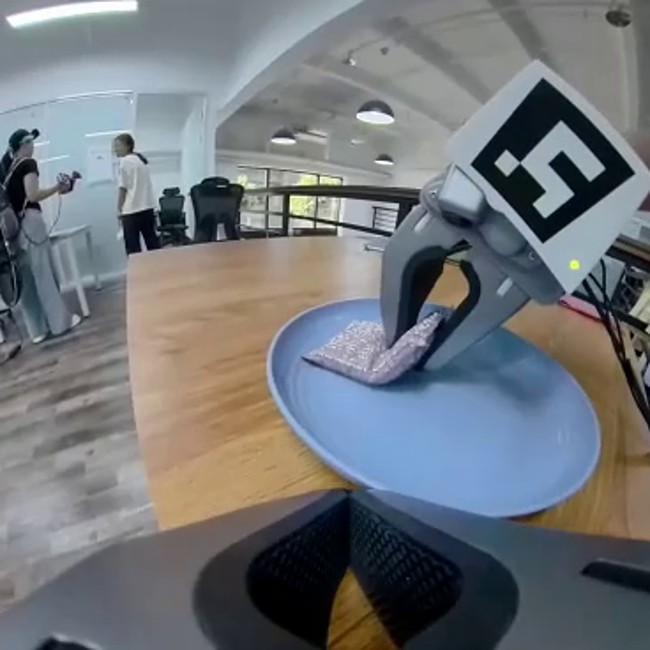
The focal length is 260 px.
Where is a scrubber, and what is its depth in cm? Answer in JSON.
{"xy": [362, 348], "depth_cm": 22.1}
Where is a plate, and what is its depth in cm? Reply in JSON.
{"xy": [498, 428], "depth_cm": 17.8}
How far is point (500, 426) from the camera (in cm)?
18.0
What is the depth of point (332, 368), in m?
0.215
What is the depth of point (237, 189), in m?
2.148
